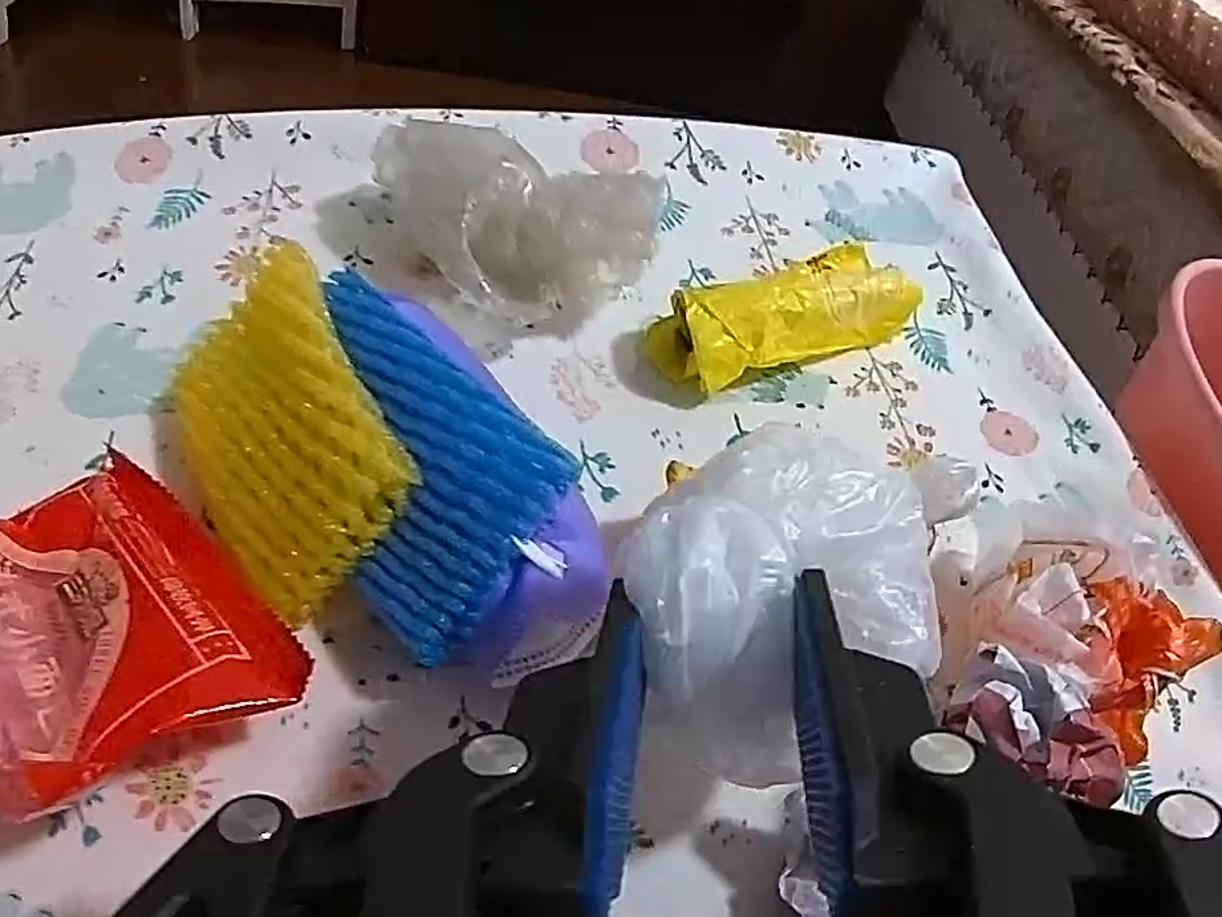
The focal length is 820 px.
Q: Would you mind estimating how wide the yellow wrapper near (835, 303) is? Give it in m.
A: That'd be about 0.028 metres.
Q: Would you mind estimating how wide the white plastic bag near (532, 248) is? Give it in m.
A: That'd be about 0.052 metres.
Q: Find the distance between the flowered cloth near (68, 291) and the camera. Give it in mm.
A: Somewhere near 201 millimetres.
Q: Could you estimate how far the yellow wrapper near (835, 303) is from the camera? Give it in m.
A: It's 0.255 metres away.
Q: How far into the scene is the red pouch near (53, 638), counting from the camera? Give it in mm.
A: Somewhere near 124 millimetres.
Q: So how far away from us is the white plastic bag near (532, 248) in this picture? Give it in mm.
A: The depth is 231 millimetres.
